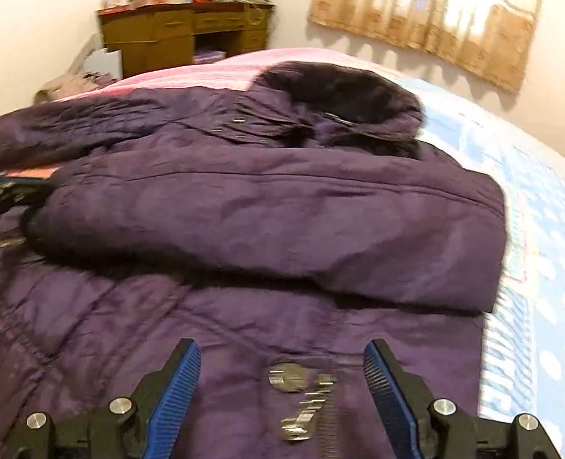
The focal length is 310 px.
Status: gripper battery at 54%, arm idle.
Is the wooden desk at (187, 30) further away from the camera than the zipper at (330, 456)?
=> Yes
What's the as-the-crow-flies distance from the metal snap button at (288, 378) to the point at (298, 373)? (Unit: cm) Tell me briefly.
=> Best guess: 0.6 centimeters.
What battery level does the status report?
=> 54%
Please tell me the depth of the metal snap button at (288, 378) as seen from the camera. (Unit: cm) Tell me briefly.
=> The metal snap button at (288, 378) sits about 13.6 centimeters away.
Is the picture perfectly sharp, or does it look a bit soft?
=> A bit soft
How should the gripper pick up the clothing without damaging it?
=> Pinch the fabric gently, avoiding metal fastenings
Which is further into the scene, the point at (406, 313) or the point at (153, 157)? Tell me briefly.
=> The point at (153, 157), I'd say.
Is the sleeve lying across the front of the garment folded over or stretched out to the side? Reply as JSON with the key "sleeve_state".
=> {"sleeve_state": "folded over"}
